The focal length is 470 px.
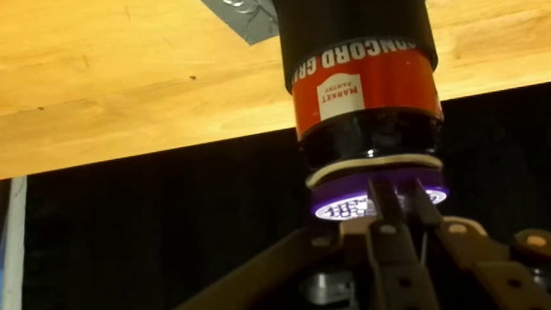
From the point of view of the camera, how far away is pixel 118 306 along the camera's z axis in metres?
0.719

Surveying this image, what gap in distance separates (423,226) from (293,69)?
0.117 meters

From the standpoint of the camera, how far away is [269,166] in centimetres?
73.7

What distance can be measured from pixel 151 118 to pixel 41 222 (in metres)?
0.433

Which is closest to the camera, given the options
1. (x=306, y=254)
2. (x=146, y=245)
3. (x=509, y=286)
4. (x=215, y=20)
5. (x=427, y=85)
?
(x=509, y=286)

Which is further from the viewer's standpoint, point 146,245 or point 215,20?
point 146,245

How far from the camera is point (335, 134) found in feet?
0.683

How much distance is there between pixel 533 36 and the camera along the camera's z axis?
1.200ft

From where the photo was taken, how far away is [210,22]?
0.314 m

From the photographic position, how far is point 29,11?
288 mm

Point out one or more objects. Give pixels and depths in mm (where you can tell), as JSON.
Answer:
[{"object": "orange label", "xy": [401, 83], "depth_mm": 208}, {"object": "rubber band", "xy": [372, 160]}, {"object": "jar", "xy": [372, 131], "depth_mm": 202}, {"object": "lid", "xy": [347, 184], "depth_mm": 201}]

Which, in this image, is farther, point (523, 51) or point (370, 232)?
point (523, 51)

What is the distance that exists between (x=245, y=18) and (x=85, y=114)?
209 millimetres

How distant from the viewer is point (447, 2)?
0.310 meters

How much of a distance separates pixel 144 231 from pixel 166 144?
0.255 metres

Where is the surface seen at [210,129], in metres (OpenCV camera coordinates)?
(-0.068, -0.027, 0.504)

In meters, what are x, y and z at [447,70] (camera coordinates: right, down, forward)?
(0.153, -0.076, 0.413)

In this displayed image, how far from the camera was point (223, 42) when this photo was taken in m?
0.340
